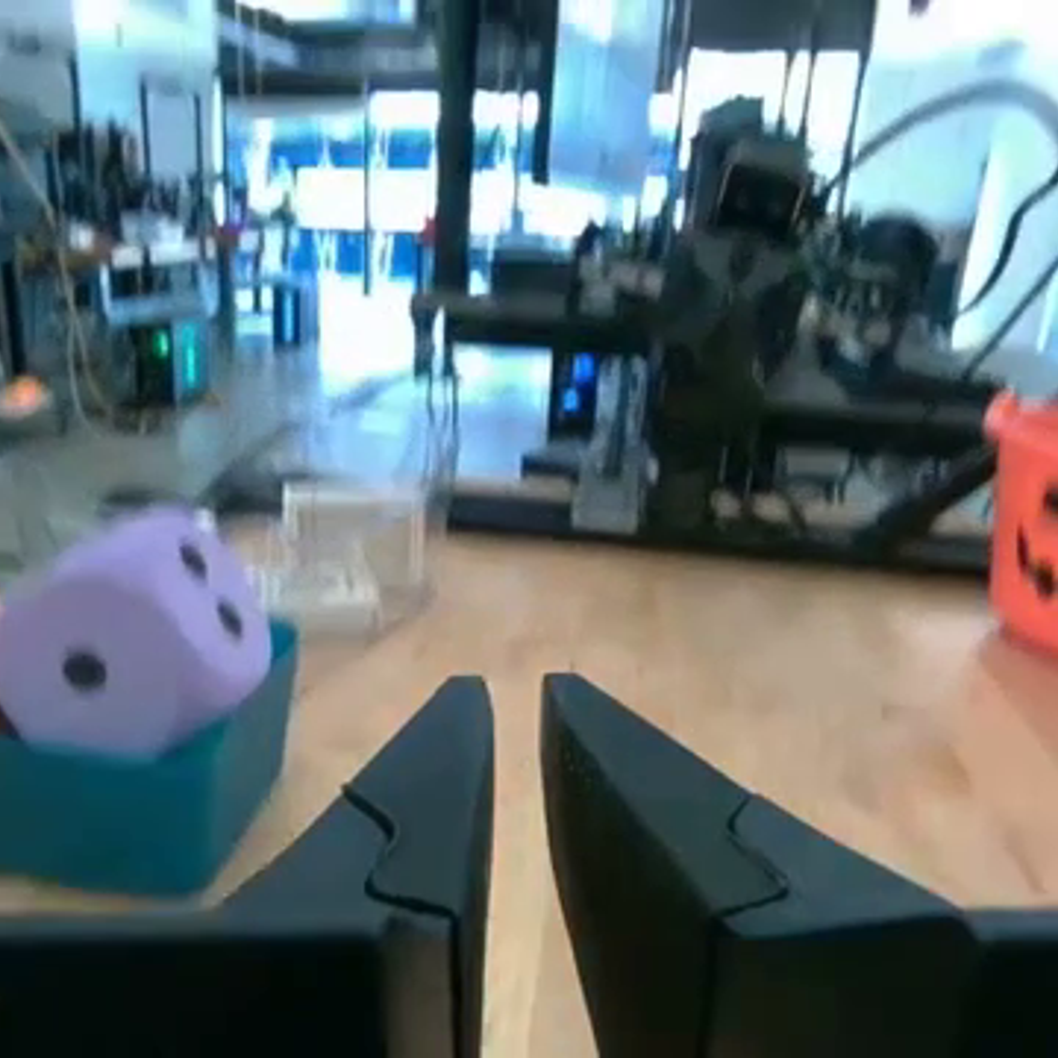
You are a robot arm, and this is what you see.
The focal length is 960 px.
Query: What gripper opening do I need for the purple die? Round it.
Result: I'd estimate 4 inches.
